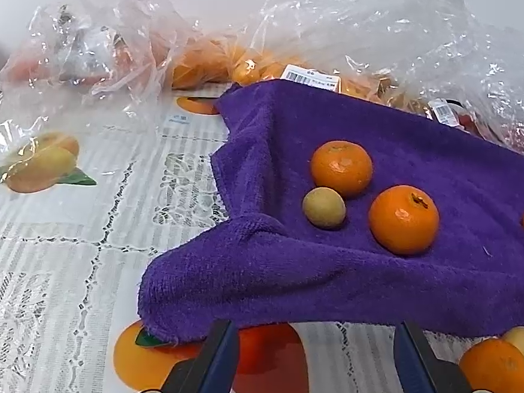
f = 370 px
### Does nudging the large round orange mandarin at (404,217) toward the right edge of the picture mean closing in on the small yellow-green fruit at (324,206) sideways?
no

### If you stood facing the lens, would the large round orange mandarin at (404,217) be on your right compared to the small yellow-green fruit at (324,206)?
no

